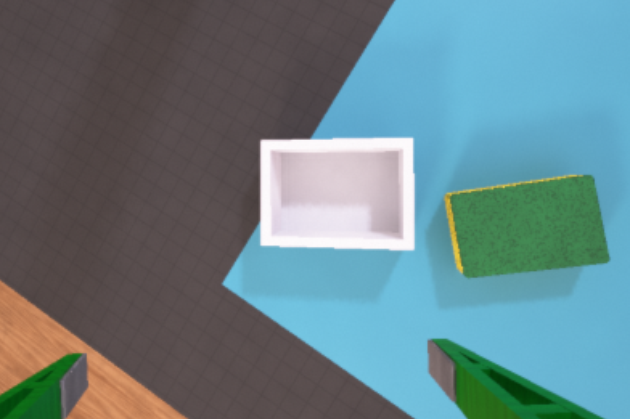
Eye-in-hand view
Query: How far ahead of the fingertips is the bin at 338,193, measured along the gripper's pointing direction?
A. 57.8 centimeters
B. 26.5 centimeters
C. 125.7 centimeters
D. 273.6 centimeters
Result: B. 26.5 centimeters
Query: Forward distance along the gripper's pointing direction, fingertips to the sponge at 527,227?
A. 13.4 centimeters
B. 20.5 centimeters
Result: B. 20.5 centimeters
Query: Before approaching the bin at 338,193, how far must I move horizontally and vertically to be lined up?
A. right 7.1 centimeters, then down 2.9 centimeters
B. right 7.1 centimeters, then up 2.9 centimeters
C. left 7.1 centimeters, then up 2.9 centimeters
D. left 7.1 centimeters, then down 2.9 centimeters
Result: B. right 7.1 centimeters, then up 2.9 centimeters
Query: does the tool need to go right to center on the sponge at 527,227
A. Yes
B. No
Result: A. Yes
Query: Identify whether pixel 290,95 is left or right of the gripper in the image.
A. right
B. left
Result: A. right
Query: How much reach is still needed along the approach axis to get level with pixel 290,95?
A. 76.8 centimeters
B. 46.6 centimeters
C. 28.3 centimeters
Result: C. 28.3 centimeters
